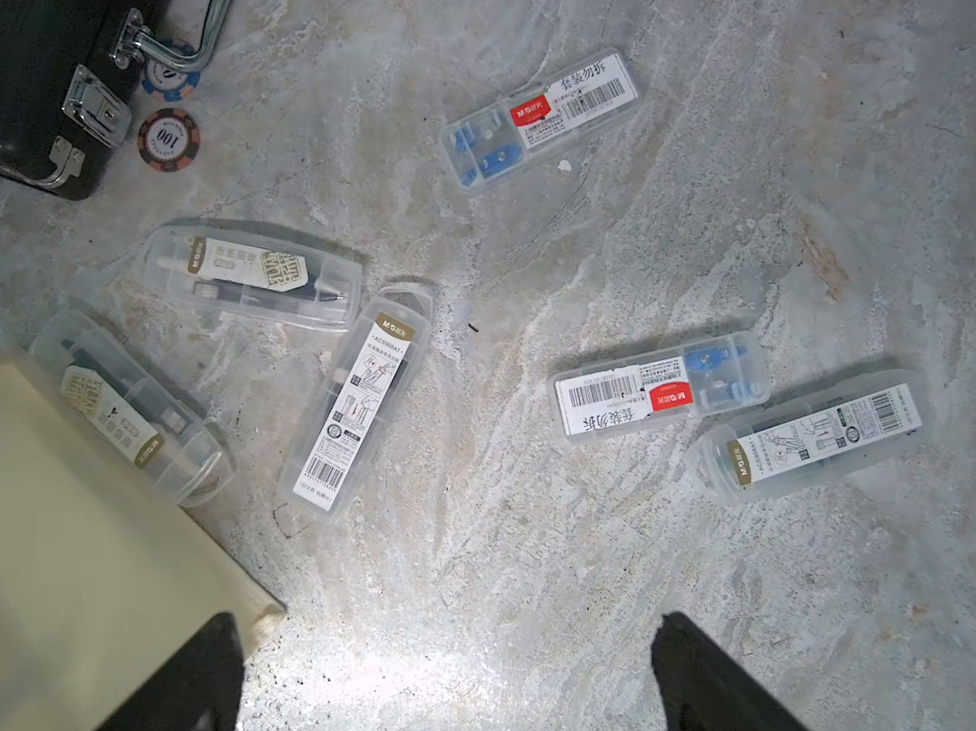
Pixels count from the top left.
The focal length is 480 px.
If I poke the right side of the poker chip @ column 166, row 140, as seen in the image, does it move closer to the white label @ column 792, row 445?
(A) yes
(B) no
B

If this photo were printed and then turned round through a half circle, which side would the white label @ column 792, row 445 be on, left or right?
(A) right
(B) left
B

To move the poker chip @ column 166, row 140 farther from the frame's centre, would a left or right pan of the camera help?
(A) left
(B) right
B

